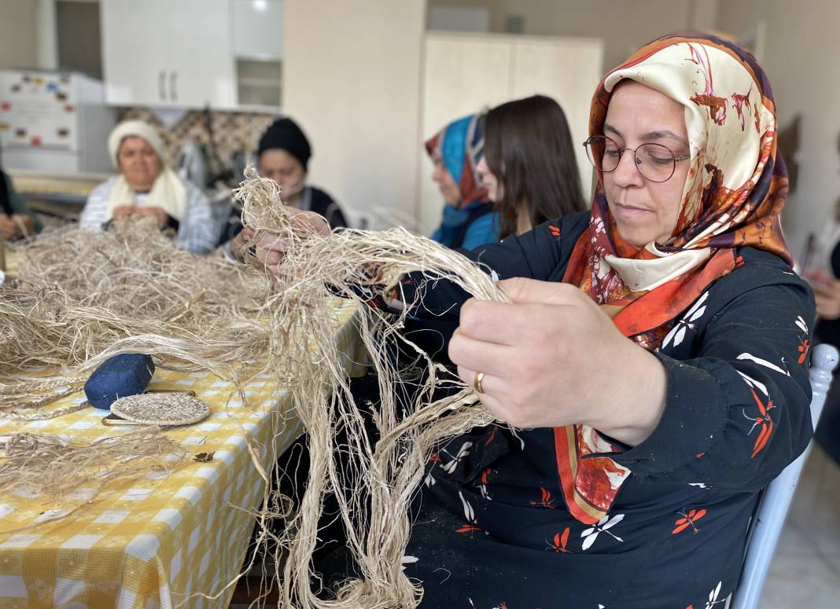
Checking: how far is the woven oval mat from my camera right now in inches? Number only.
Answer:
38.7
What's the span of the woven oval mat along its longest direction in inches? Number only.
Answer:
4.3
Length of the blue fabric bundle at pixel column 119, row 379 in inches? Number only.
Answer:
3.4
